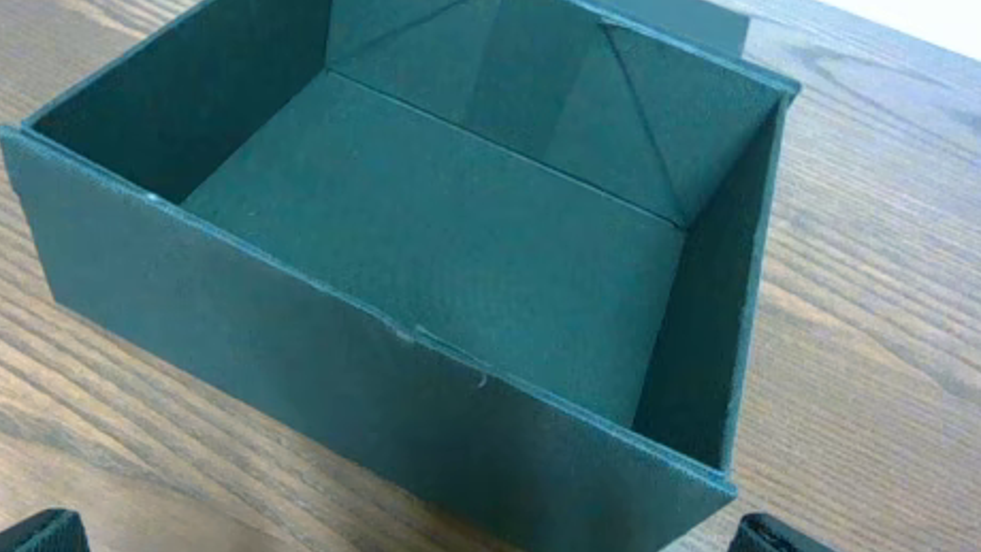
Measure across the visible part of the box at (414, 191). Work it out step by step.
True span ≈ 19.5 cm
Edge pixels: (135, 48), (742, 359)
Apparent span = √((742 - 135)² + (359 - 48)²) = 682 px
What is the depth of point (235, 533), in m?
0.21
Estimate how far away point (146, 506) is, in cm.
20.6
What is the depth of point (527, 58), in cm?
29.7
